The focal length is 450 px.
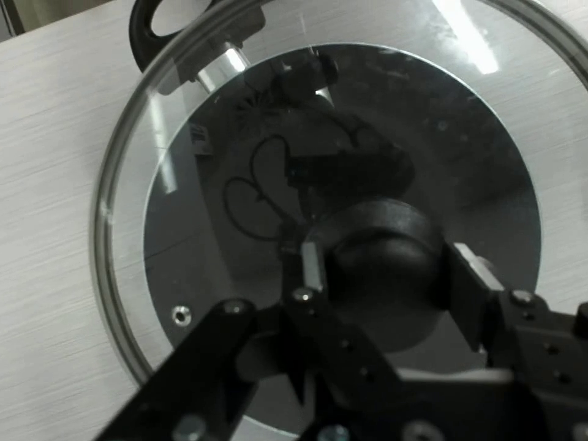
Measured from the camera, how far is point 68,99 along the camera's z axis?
385 millimetres

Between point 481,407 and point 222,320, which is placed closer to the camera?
point 481,407

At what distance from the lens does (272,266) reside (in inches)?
8.45

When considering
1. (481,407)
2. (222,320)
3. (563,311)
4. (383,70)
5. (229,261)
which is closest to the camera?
(481,407)

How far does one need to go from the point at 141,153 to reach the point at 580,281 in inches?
14.29

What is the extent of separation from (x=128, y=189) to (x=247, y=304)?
4.83 inches

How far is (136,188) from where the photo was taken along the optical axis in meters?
0.215

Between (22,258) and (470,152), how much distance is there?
0.372 metres

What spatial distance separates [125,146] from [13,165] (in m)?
0.240

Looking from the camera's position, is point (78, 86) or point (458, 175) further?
point (78, 86)

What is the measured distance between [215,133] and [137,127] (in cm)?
3.7

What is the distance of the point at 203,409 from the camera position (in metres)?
0.087

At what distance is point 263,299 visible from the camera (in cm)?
21.8

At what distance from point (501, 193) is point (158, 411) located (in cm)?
17.3

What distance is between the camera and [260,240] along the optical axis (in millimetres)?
215

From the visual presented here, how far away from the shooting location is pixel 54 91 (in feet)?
1.262

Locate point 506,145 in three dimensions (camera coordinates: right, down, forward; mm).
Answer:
(94, -33, 197)

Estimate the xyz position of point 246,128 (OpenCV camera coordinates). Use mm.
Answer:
(-22, -42, 206)

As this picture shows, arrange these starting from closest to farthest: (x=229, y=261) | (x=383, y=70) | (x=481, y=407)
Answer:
(x=481, y=407)
(x=383, y=70)
(x=229, y=261)

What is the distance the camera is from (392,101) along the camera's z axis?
19.9 centimetres

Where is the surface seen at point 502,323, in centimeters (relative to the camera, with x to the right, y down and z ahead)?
(5.5, 2.7, 11.9)

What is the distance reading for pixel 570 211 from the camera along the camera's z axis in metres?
0.373
